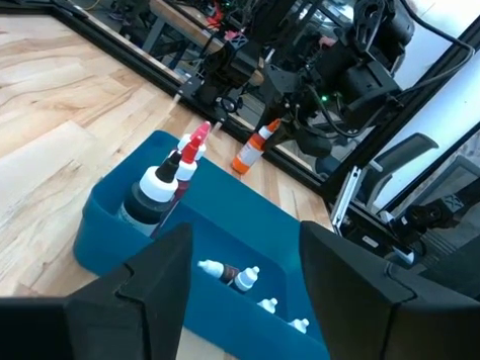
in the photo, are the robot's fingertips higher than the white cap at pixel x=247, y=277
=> yes
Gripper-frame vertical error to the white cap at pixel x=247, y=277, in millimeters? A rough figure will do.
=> 143 down
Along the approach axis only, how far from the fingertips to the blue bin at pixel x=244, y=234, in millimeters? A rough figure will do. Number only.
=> 292
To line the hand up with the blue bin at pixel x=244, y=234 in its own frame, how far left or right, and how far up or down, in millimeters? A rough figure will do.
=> 23 right / 161 down
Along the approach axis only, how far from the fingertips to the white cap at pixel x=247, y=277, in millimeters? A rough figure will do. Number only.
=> 172
